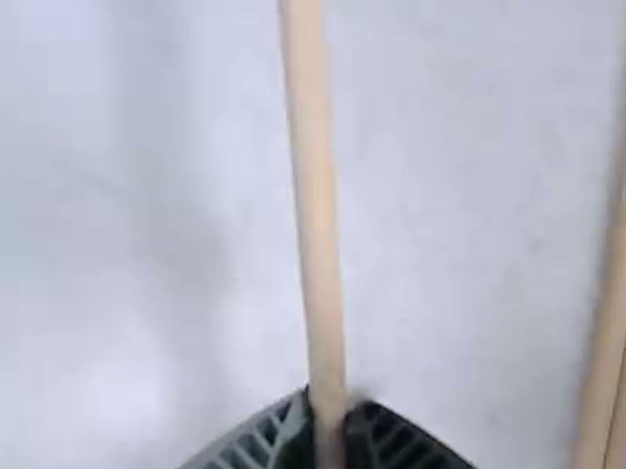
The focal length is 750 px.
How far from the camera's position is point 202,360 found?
17.5cm

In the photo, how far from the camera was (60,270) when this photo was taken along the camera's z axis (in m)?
0.174

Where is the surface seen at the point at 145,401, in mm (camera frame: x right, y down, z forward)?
(-39, 40, 179)

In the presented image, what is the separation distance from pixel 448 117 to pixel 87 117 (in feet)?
0.251

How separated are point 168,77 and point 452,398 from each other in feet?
0.310

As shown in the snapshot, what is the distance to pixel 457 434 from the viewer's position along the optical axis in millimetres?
172

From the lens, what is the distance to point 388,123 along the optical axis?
0.160 metres

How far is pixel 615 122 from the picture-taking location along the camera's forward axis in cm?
15.3

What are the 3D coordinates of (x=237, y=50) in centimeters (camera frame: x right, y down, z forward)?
(-1.5, -3.8, 16.0)

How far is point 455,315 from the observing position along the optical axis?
0.166 metres

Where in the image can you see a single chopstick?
(303, 165)

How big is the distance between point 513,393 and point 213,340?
0.070 metres

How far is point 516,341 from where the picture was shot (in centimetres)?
16.6

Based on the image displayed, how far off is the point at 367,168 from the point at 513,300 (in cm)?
4.4

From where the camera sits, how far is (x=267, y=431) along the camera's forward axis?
0.118 m
